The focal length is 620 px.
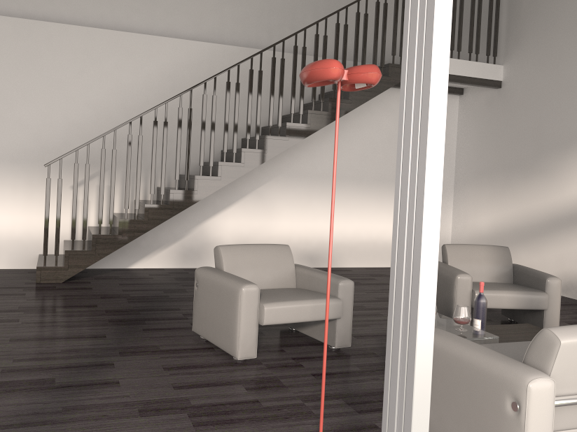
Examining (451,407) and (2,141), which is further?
(2,141)

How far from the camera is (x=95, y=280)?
7.03m

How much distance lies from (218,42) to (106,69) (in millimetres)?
2057

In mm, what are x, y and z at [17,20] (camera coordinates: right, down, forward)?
(-3215, -2325, 7331)

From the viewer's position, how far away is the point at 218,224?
8.38 meters

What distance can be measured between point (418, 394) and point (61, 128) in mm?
6871

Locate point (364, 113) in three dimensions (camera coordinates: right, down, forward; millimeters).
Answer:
(1112, -1502, 9011)

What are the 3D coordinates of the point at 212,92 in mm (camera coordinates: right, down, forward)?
(-1010, -1644, 8206)

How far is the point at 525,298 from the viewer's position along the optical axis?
518 cm

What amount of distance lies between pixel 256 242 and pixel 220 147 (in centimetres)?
141

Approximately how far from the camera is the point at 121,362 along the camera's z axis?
4.12 m

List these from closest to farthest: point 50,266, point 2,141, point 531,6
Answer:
point 50,266
point 2,141
point 531,6

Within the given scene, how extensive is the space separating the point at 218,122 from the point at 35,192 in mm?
2438

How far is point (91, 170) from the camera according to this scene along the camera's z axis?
776 cm

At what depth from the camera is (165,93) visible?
799 centimetres

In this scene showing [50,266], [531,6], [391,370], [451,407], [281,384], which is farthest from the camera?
[531,6]

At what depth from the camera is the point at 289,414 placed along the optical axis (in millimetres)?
3366

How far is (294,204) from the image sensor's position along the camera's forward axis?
8.73 meters

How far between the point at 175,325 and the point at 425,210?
3.87m

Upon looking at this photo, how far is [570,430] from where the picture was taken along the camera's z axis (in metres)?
2.69

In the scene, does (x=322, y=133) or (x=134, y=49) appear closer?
(x=134, y=49)

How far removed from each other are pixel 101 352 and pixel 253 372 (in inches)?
43.0

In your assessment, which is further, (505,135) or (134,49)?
(505,135)
